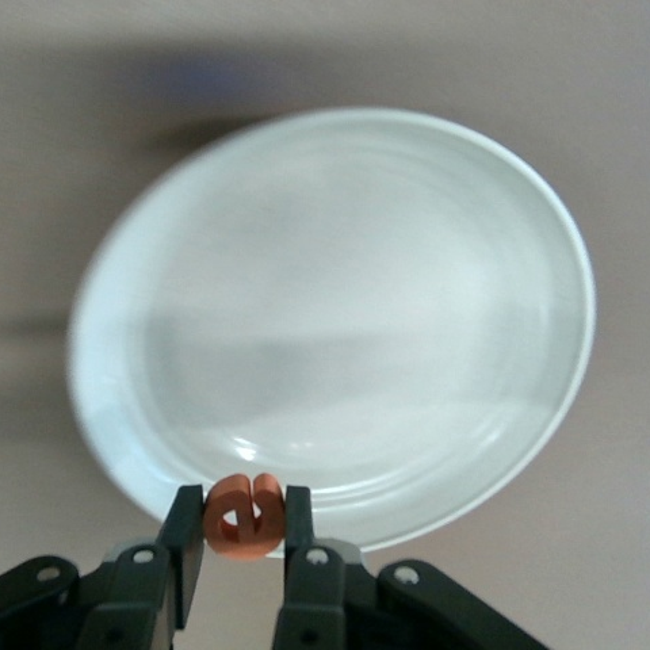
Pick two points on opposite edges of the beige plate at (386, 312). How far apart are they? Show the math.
Physical size ≈ 19.0 cm
Opposite edges: (83, 282), (587, 364)
Size in pixels = √((587 − 83)² + (364 − 282)²) = 511 px
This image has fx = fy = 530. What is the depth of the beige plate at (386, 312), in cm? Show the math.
Depth = focal length × physical size ÷ size in pixels = 530 × 19.0 ÷ 511 = 19.7 cm
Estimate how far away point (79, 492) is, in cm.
24.4
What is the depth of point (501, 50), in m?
0.17
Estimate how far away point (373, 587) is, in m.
0.11
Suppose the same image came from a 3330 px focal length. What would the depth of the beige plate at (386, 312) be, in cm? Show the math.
Depth = focal length × physical size ÷ size in pixels = 3330 × 19.0 ÷ 511 = 123.8 cm
